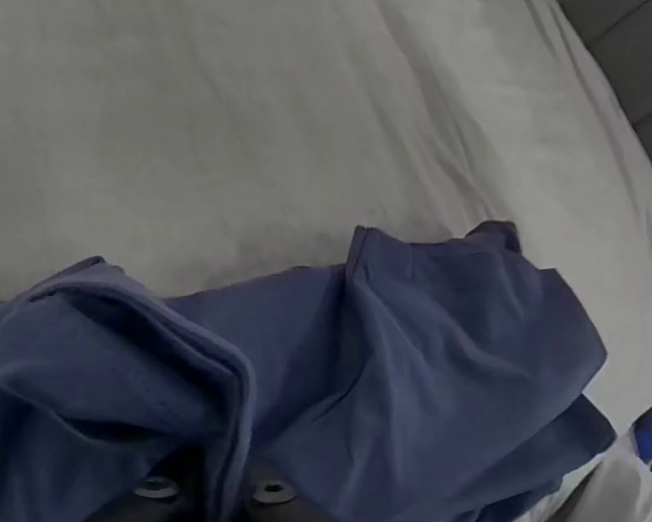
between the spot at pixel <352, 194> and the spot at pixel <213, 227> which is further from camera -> spot at pixel <352, 194>
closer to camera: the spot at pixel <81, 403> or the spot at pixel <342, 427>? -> spot at pixel <81, 403>
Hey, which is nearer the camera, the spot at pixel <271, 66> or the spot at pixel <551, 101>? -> spot at pixel <271, 66>
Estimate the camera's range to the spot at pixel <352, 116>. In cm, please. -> 30.0
